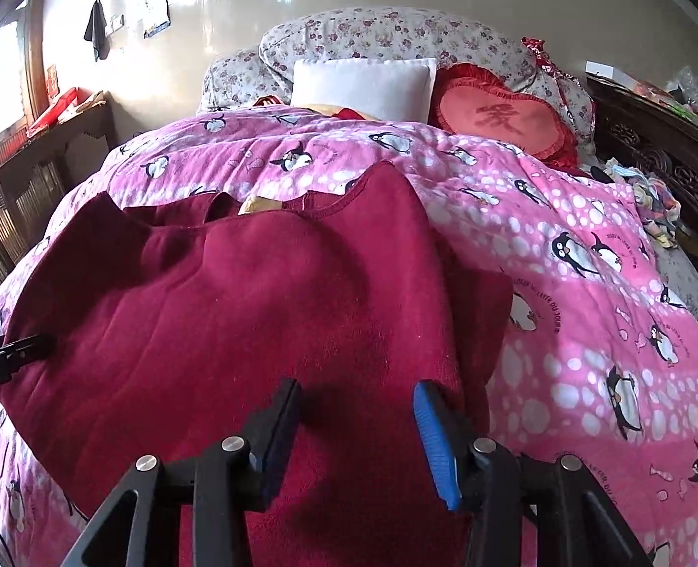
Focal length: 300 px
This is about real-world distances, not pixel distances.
Operator: Calculate the distance from point (560, 108) to point (131, 373). Tell me briefly.
Robot: Roughly 111.2 cm.
Operator: Please determine whether point (488, 264) is closer to the camera than point (131, 373).
Robot: Nope.
Operator: Could you figure out which of point (385, 373) and point (101, 238) is farther away? Tell me briefly.
Robot: The more distant is point (101, 238).
Operator: Compared with point (287, 211), is point (560, 108) farther from the camera?
Robot: Yep.
Operator: How far is point (427, 298) from where the picture was taken? Tell me briefly.
Robot: The depth is 14.0 cm.
